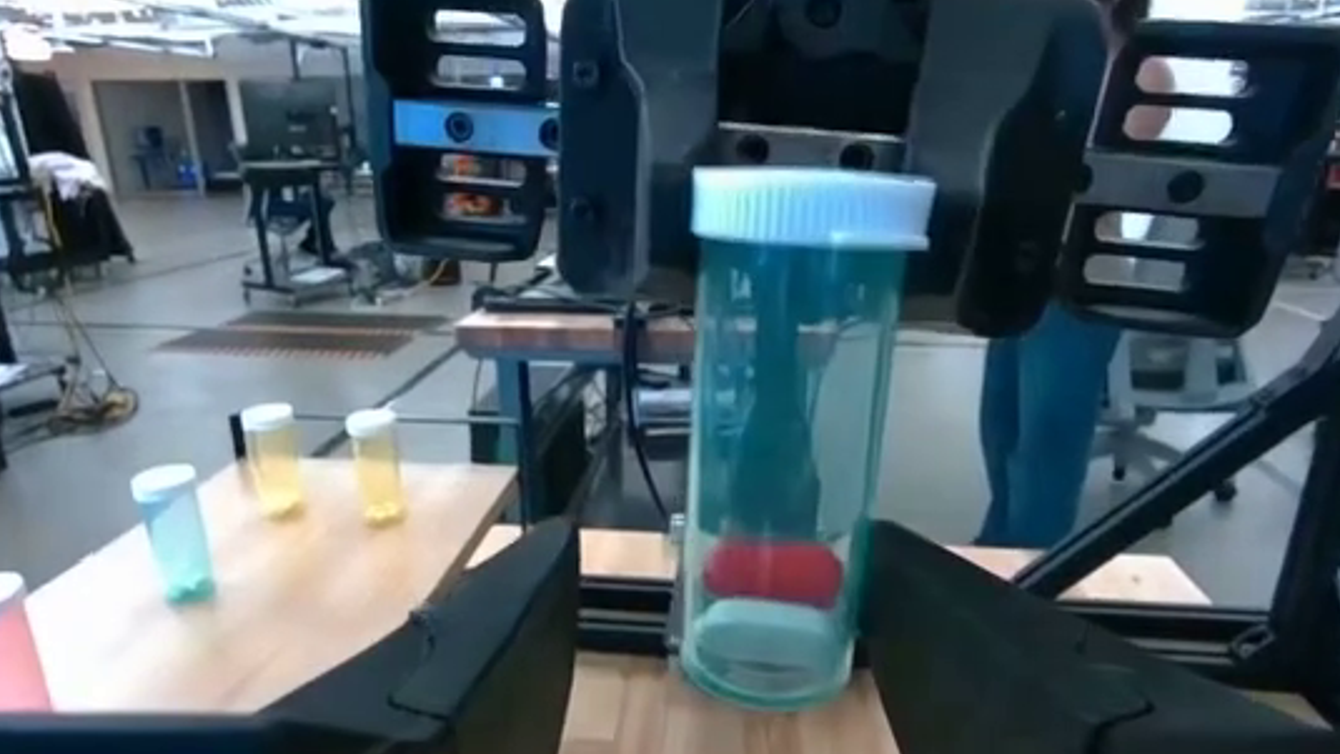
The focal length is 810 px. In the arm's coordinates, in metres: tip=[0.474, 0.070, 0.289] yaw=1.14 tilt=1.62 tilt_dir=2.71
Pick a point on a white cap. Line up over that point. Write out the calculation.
White cap: at (767, 206)
Spot straight below the gripper: (734, 559)
Gap right in the image ≈ 0.003 m
Gap up in the image ≈ -0.005 m (as if seen from straight overhead; perspective puts the point's pixel above the landing spot)
Image right, in the arm's axes = (cos(yaw), sin(yaw)) = (cos(1.14), sin(1.14)) = (0.418, 0.909)
Image up, in the arm's axes = (-sin(yaw), cos(yaw)) = (-0.909, 0.418)
Move = gap right * image right + gap up * image up = 0.003 * (0.418, 0.909) + (-0.005) * (-0.909, 0.418) = (0.006, 0.001) m
Target = tip + move = (0.474, 0.070) + (0.006, 0.001) = (0.480, 0.071) m
Distance to move = sqrt(0.006^2 + 0.001^2) = 0.006 m
Lined up to begin with (within 0.02 m)? 0.006 < 0.02, so yes
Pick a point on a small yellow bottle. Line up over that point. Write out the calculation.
Small yellow bottle: at (371, 424)
Spot straight below the gripper: (734, 559)
Gap right in the image ≈ -0.176 m
Gap up in the image ≈ 0.336 m
Image right, in the arm's axes = (cos(yaw), sin(yaw)) = (cos(1.14), sin(1.14)) = (0.418, 0.909)
Image up, in the arm's axes = (-sin(yaw), cos(yaw)) = (-0.909, 0.418)
Move = gap right * image right + gap up * image up = -0.176 * (0.418, 0.909) + 0.336 * (-0.909, 0.418) = (-0.379, -0.020) m
Target = tip + move = (0.474, 0.070) + (-0.379, -0.020) = (0.095, 0.050) m
Distance to move = sqrt((-0.379)^2 + (-0.020)^2) = 0.380 m
Lined up to begin with (within 0.02 m)? 0.380 >= 0.02, so no
